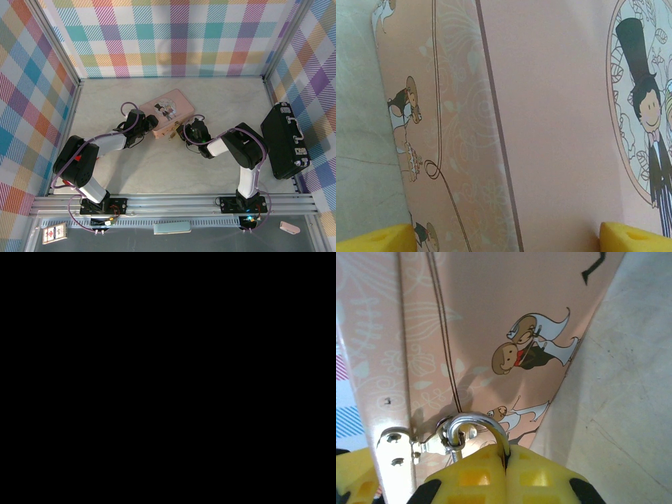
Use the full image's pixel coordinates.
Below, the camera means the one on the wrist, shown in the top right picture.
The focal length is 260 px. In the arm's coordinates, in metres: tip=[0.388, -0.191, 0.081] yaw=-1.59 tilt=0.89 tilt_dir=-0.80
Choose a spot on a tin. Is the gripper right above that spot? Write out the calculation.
Tin: pixel (559, 111)
Spot straight below the gripper: (505, 238)
Gap right in the image ≈ 0.004 m
Gap up in the image ≈ 0.042 m
Image right, in the arm's axes = (cos(yaw), sin(yaw)) = (cos(-1.59), sin(-1.59)) = (-0.019, -1.000)
Image up, in the arm's axes = (-sin(yaw), cos(yaw)) = (1.000, -0.019)
Move = gap right * image right + gap up * image up = 0.004 * (-0.019, -1.000) + 0.042 * (1.000, -0.019) = (0.042, -0.005) m
New position = tip + move = (0.388, -0.191) + (0.042, -0.005) = (0.430, -0.196) m
Length of the move = sqrt(0.042^2 + (-0.005)^2) = 0.042 m
Lined up (within 0.02 m)? 0.042 >= 0.02, so no
